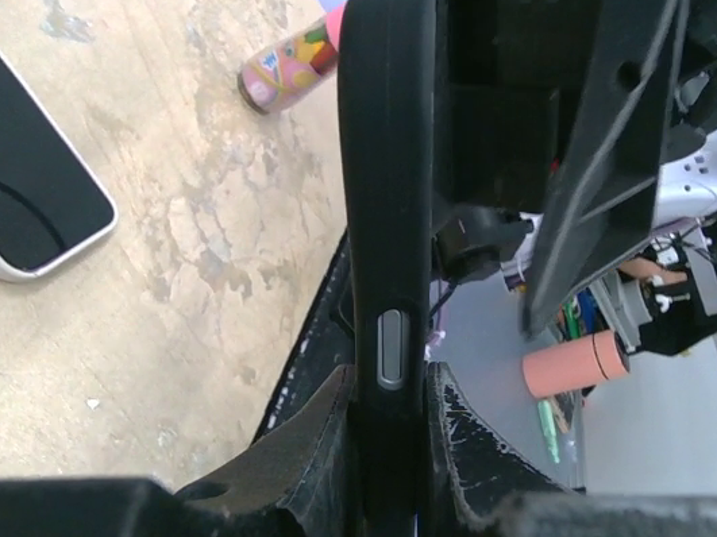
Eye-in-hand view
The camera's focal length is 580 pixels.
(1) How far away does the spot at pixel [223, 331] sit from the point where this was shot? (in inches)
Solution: 15.3
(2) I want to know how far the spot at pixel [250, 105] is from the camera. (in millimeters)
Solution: 496
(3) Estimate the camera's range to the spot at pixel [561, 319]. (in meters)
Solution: 1.025
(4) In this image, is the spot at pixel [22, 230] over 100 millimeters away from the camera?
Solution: Yes
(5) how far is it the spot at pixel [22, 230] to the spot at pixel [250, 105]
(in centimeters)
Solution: 24.4
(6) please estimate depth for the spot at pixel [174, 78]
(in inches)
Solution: 17.0
